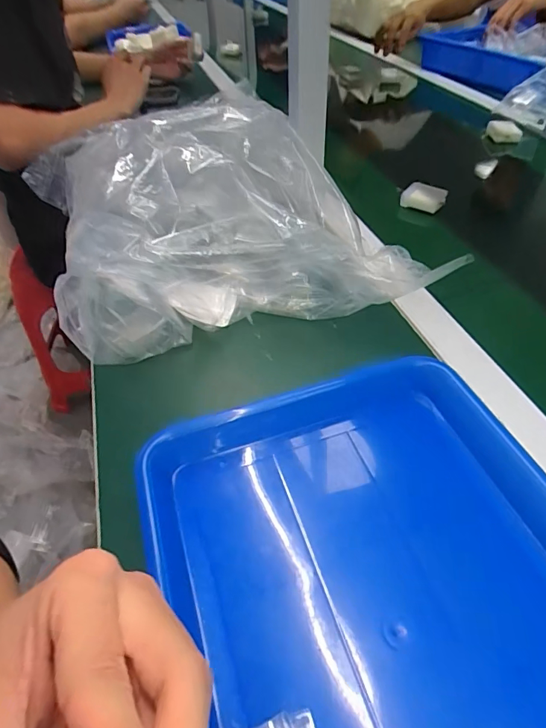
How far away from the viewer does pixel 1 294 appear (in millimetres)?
1443

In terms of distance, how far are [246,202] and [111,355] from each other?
20.2 centimetres

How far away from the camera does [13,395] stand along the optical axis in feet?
4.100

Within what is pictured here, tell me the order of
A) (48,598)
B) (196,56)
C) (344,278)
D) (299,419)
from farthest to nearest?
(196,56)
(344,278)
(299,419)
(48,598)

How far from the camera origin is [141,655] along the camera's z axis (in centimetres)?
14.3

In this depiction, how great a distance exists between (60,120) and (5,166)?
0.457 feet

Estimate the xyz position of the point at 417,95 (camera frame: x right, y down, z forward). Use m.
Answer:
(0.356, -0.659, 1.073)

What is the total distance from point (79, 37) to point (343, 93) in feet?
3.253

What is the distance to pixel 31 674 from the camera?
13.9 cm

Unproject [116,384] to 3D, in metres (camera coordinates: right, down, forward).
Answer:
(-0.146, 0.019, 0.407)

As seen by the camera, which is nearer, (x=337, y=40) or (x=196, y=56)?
(x=196, y=56)

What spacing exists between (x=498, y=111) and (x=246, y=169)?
59.6 cm

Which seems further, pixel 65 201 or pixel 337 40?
pixel 337 40

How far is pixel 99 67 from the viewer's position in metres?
0.869

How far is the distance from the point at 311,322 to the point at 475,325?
184mm

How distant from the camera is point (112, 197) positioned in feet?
1.612

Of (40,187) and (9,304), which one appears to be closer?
(40,187)

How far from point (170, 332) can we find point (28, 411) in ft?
3.293

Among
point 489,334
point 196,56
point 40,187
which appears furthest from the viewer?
point 196,56

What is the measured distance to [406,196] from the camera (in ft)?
1.866

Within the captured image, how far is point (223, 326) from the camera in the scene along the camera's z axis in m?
0.430

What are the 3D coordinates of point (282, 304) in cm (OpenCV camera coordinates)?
(1.0, -6.1, 44.2)

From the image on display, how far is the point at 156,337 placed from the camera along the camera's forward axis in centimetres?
41.0
